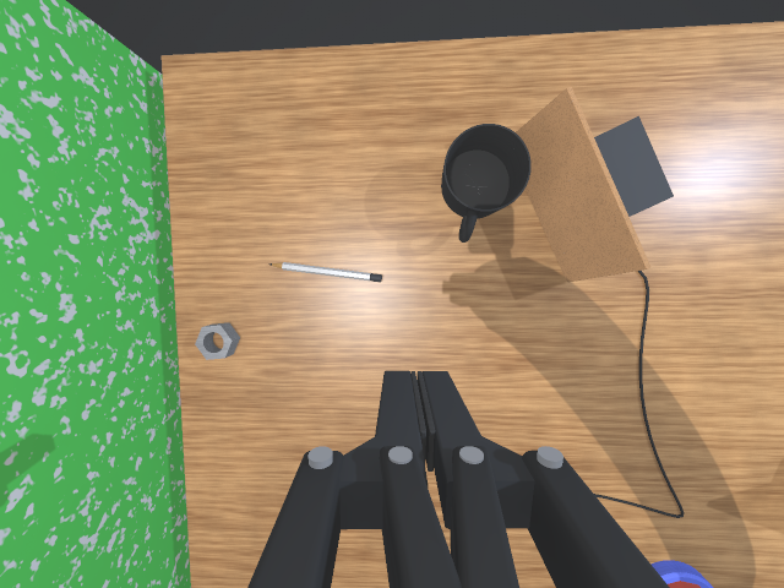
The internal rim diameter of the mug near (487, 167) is 0.076 m.
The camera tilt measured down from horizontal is 85 deg.
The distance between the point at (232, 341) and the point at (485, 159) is 0.349 m.
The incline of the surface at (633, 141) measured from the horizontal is 0 deg.
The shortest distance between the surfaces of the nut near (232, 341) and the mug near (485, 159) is 0.278 m.
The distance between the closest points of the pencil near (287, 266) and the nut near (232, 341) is 0.086 m.
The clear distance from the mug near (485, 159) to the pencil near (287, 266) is 0.095 m.
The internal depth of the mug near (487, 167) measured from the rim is 0.063 m.
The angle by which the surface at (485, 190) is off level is 0 deg.
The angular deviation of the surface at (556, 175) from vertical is 22 deg.
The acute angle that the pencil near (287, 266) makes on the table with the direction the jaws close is 7 deg.
